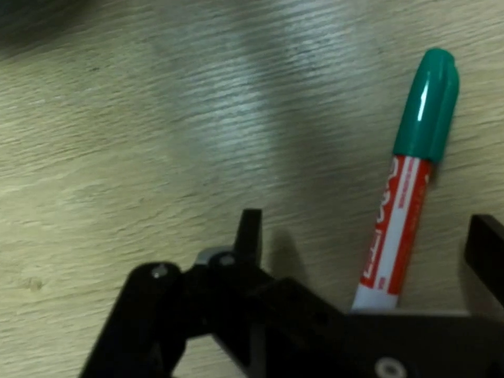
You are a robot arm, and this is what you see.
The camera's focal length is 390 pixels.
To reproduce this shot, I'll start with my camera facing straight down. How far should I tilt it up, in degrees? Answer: 11
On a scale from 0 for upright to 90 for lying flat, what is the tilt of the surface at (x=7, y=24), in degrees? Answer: 88
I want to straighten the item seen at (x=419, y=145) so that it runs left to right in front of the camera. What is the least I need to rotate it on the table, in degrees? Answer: 75
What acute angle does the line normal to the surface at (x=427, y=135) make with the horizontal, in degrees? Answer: 81
